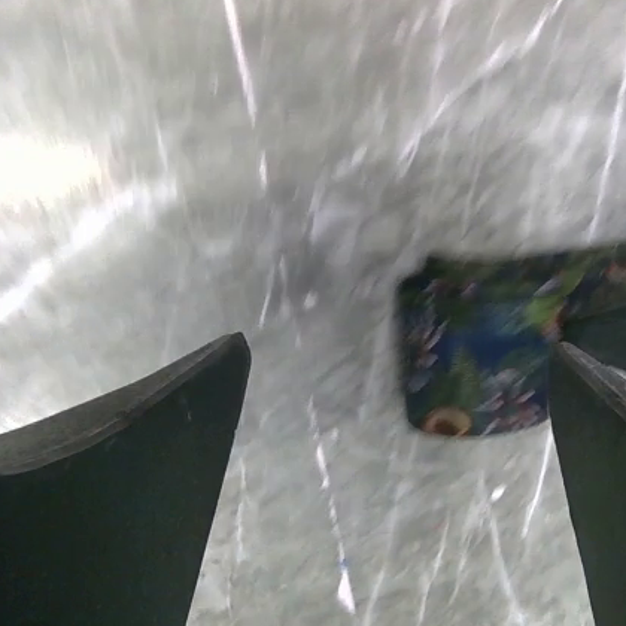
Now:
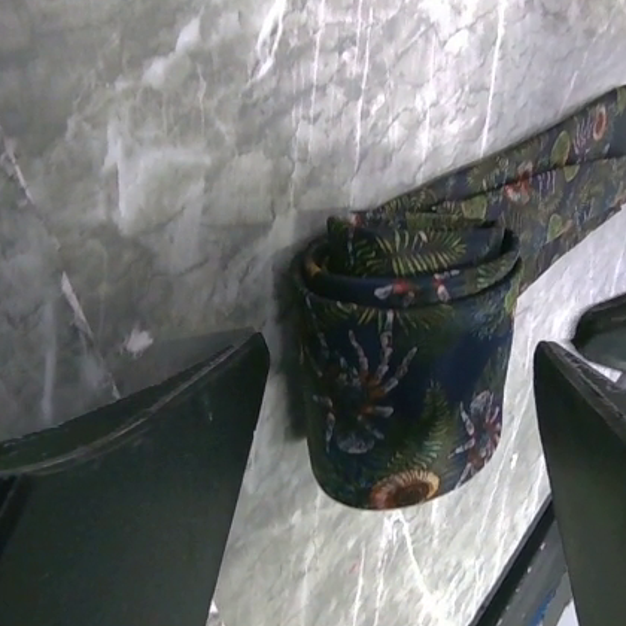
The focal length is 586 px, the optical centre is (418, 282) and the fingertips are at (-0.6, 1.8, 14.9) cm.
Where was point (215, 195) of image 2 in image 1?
[364, 234]
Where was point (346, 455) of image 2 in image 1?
[411, 392]
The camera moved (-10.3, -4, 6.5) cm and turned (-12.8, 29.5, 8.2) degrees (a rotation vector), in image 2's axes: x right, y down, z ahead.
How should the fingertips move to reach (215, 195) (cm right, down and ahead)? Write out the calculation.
In image 1: (364, 234)
Lens distortion: small
Corrected for the turn = (364, 234) rotated by (12.8, -29.5, -8.2) degrees = (-22, 105)
Disparity in x = -22 − 215 = -237 px
Pixels from centre = -22 − 418 = -440 px
Depth = (focal length × move right − pixels from centre × move ahead) ÷ disparity = (586 × (-10.3) − (-440) × 6.5) ÷ (-237) = (-6035.8 − (-2860)) ÷ (-237) = -3175.8 ÷ (-237) = 13.4 cm
Right of the camera = (x − centre x) × depth ÷ focal length = (215 − 418) × 13.4 ÷ 586 = -4.6 cm
Down from the camera = (y − centre y) × depth ÷ focal length = (195 − 282) × 13.4 ÷ 586 = -2.0 cm
Offset = (right, down, depth) − fingertips = (-4.6, -2.0, 13.4) − (-0.6, 1.8, 14.9) = (-4.0, -3.8, -1.5) cm
Between the fingers? no
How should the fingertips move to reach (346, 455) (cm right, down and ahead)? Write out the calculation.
In image 1: (411, 392)
Lens distortion: small
Corrected for the turn = (411, 392) rotated by (12.8, -29.5, -8.2) degrees = (90, 287)
Disparity in x = 90 − 346 = -256 px
Pixels from centre = 90 − 418 = -328 px
Depth = (focal length × move right − pixels from centre × move ahead) ÷ disparity = (586 × (-10.3) − (-328) × 6.5) ÷ (-256) = (-6035.8 − (-2132)) ÷ (-256) = -3903.8 ÷ (-256) = 15.2 cm
Right of the camera = (x − centre x) × depth ÷ focal length = (346 − 418) × 15.2 ÷ 586 = -1.9 cm
Down from the camera = (y − centre y) × depth ÷ focal length = (455 − 282) × 15.2 ÷ 586 = 4.5 cm
Offset = (right, down, depth) − fingertips = (-1.9, 4.5, 15.2) − (-0.6, 1.8, 14.9) = (-1.3, 2.7, 0.3) cm
Between the fingers? no
